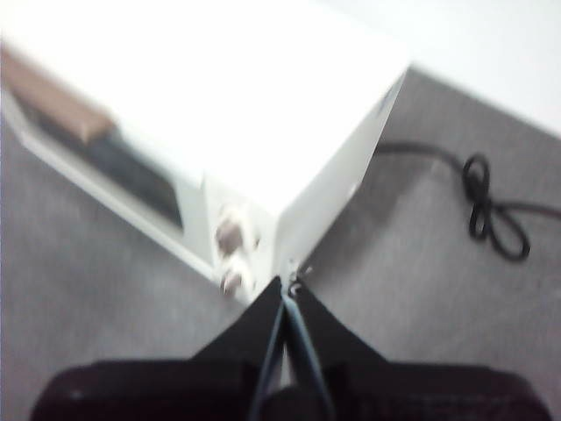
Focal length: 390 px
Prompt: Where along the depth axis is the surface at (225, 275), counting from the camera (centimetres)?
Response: 33.7 cm

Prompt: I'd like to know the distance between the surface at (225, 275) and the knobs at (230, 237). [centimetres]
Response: 7.2 cm

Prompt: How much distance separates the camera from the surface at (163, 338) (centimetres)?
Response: 39.0 cm

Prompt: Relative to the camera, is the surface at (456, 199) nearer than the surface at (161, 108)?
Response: No

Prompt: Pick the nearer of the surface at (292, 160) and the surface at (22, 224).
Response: The surface at (292, 160)

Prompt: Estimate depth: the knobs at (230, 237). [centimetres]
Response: 27.7 cm

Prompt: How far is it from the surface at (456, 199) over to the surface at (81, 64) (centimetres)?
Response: 45.6 cm

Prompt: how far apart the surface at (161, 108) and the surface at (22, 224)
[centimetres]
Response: 27.3 cm

